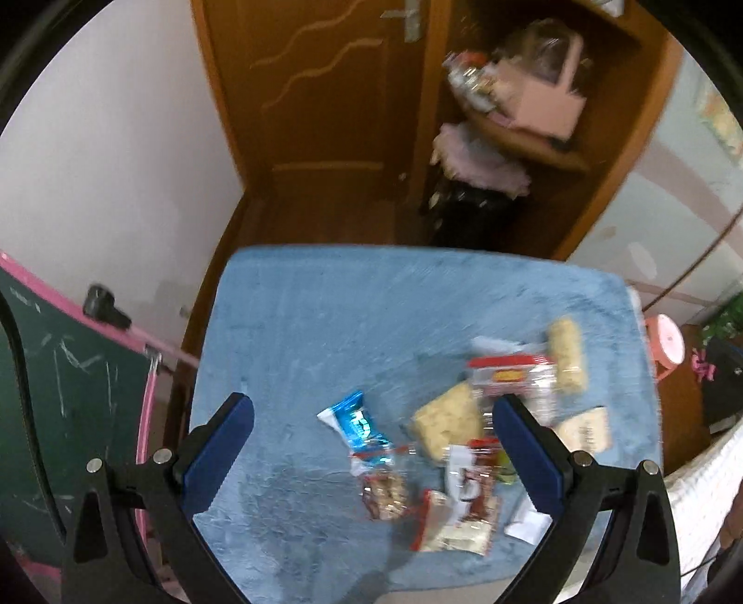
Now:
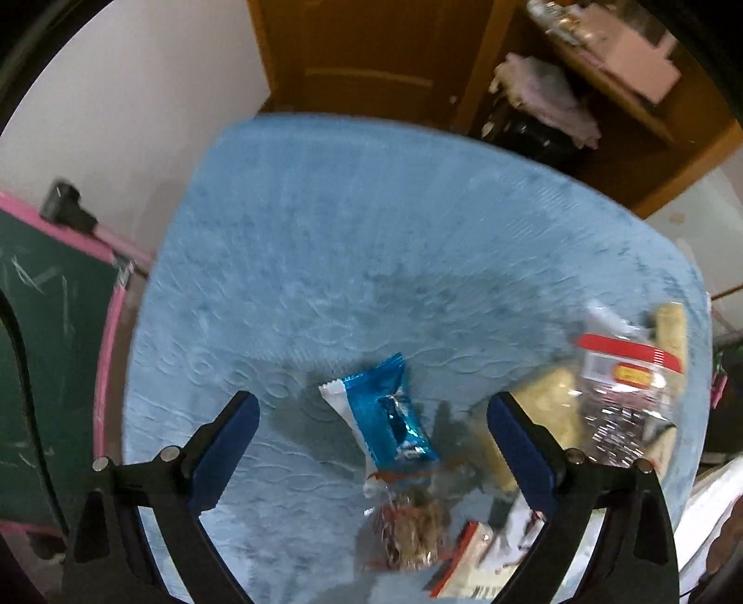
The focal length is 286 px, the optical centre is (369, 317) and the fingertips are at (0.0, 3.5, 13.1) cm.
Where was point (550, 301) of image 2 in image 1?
[456, 344]
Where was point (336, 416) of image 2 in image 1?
[330, 429]
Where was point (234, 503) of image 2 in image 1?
[272, 498]
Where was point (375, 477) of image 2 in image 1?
[355, 456]
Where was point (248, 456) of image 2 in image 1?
[279, 464]
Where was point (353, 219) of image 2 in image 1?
[325, 317]
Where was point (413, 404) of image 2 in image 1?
[372, 418]
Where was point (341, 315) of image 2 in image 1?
[325, 374]
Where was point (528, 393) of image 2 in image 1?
[440, 400]
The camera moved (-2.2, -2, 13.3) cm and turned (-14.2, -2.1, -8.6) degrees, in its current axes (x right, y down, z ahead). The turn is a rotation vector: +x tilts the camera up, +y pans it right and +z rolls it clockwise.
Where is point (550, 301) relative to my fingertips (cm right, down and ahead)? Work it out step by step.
In image 1: (456, 344)
Lens distortion: too large to triangulate
Depth ≈ 17.7 cm
Right of the camera ≈ 13.2 cm
Down from the camera ≈ -1.2 cm
Offset = (right, down, depth) − fingertips = (13.2, -1.2, 17.7) − (0.0, 3.5, 13.1) = (13.2, -4.7, 4.6) cm
Is that point where the fingertips would close? no
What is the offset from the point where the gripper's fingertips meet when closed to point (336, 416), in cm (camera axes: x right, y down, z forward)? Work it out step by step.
In image 1: (330, 429)
Lens distortion: too large to triangulate
Depth ≈ 16.1 cm
Right of the camera ≈ -1.9 cm
Down from the camera ≈ 5.8 cm
Offset = (right, down, depth) − fingertips = (-1.9, 5.8, 16.1) − (0.0, 3.5, 13.1) = (-1.9, 2.3, 3.0) cm
Is that point where the fingertips would close? no
